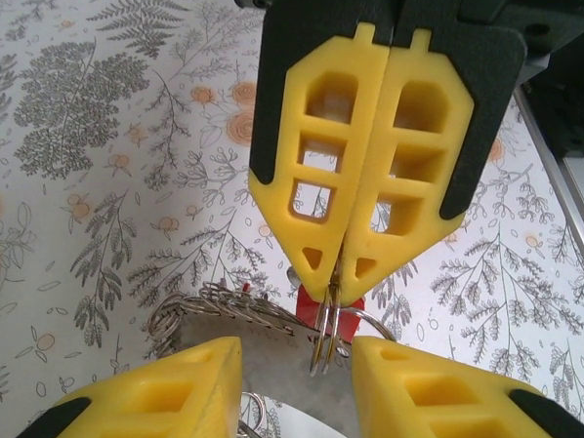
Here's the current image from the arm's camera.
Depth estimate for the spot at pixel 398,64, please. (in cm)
about 7.8cm

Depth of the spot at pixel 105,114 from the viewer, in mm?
about 310mm

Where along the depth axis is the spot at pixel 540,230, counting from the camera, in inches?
about 11.5in

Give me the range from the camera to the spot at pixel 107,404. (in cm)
about 6.2cm

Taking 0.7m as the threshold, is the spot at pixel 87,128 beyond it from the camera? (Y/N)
N

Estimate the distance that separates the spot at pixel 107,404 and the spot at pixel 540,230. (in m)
about 0.322m

